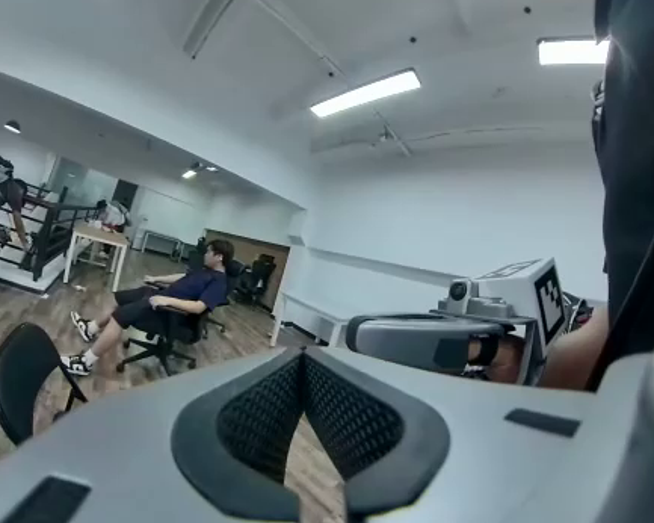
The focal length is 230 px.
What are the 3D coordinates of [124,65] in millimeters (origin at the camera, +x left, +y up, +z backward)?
(2266, 2223, -1415)

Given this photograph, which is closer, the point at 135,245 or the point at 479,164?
the point at 479,164

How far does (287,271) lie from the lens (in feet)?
13.451

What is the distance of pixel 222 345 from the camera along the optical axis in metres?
2.405

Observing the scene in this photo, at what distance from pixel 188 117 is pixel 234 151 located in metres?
0.784

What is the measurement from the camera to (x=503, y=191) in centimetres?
217.2

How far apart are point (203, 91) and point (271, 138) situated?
1.228m

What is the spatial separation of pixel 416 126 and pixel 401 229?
4.358 ft

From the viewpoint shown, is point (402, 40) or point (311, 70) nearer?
point (402, 40)

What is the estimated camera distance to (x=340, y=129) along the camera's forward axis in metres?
3.111

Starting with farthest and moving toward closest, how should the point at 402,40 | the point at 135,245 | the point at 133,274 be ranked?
1. the point at 135,245
2. the point at 133,274
3. the point at 402,40

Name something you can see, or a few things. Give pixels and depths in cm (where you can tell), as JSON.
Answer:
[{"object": "seated person", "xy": [171, 303], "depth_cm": 134.3}, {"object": "chair", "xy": [20, 378]}]

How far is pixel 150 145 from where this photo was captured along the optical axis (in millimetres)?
4222

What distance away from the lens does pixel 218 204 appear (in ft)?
19.072

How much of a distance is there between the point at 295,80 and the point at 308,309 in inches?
111.83

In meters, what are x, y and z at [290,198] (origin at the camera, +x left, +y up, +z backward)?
(0.587, 1.033, -3.609)

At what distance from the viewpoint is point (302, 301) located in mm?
2640

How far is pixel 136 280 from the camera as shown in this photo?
3.245 metres
